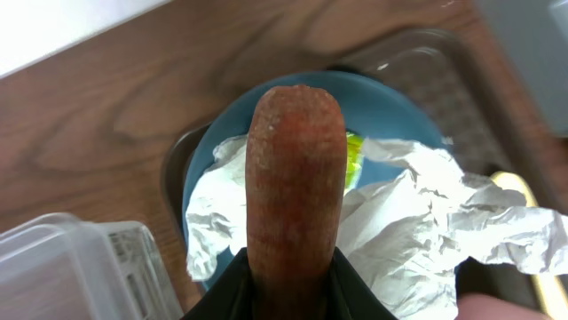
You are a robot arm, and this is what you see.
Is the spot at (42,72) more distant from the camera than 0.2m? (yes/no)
yes
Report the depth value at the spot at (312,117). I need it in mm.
Looks like 67mm.
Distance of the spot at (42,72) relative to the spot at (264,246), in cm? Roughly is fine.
Best guess: 34cm.
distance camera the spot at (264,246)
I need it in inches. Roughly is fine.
The spot at (264,246) sits about 3in away.
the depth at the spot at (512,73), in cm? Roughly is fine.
The camera is 26cm from the spot at (512,73).
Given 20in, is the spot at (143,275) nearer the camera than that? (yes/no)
yes
